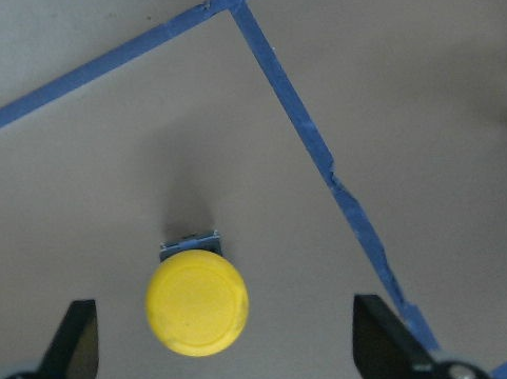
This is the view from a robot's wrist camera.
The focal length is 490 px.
[request] How far should the jaws open to grab the yellow cap? A rough figure will do.
[reply] Approximately 4 cm
